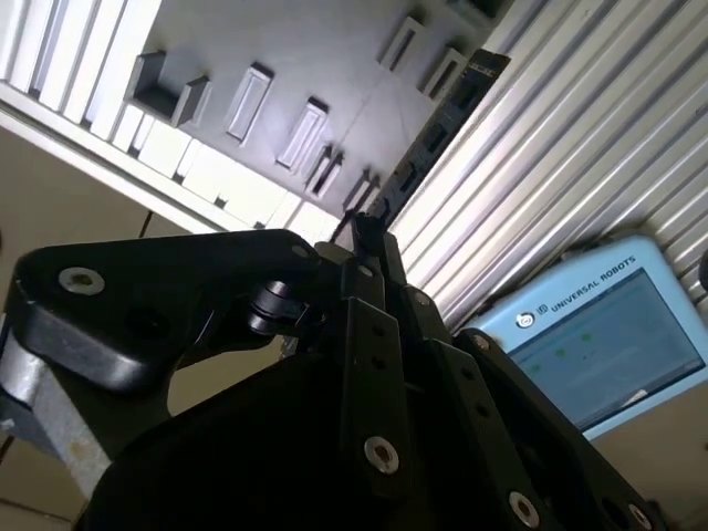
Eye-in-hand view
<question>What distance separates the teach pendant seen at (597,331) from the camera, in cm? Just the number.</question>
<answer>40.6</answer>
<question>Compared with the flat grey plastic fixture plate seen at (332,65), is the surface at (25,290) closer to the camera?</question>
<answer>Yes.</answer>
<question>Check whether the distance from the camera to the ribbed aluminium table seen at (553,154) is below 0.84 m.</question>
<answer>Yes.</answer>
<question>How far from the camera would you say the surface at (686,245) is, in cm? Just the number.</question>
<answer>39.9</answer>
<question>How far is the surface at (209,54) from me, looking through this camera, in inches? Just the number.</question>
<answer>12.4</answer>
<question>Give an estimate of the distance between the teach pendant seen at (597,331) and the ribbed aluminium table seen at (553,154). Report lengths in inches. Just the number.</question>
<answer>6.8</answer>
